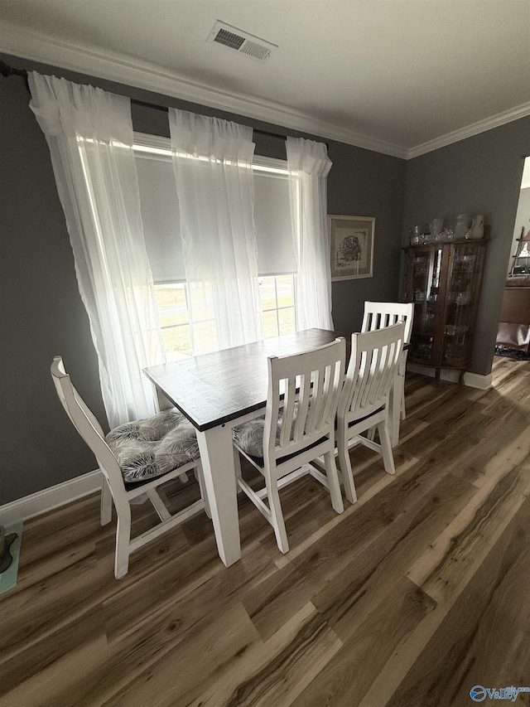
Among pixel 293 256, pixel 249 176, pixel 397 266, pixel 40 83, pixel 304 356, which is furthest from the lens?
pixel 397 266

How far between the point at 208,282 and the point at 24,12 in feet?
4.63

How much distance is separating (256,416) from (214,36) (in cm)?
193

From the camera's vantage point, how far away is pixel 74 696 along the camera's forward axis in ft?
3.21

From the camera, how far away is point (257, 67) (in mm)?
1653

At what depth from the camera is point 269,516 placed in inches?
56.0

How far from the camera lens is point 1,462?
5.23 feet

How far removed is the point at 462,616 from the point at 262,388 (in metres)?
1.24

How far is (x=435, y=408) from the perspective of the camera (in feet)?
8.73

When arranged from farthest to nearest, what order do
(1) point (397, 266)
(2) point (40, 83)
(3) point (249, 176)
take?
(1) point (397, 266) → (3) point (249, 176) → (2) point (40, 83)

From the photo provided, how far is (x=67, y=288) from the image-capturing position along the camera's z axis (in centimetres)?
163

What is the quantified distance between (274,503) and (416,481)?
3.46 ft

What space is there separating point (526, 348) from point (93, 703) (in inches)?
195

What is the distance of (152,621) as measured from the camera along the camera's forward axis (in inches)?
46.4

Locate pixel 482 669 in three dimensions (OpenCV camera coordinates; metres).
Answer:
(0.77, 1.12, 0.99)

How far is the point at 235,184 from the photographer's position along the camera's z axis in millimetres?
1968

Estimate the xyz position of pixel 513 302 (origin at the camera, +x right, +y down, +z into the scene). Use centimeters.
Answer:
(326, -66, 363)

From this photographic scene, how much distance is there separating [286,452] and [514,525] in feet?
4.28

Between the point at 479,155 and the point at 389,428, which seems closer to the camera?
the point at 389,428

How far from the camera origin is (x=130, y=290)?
1696 mm

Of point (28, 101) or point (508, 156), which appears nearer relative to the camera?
point (28, 101)

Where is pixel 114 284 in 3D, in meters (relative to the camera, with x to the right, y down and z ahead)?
(-0.90, -0.41, 1.65)

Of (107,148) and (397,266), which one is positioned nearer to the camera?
(107,148)
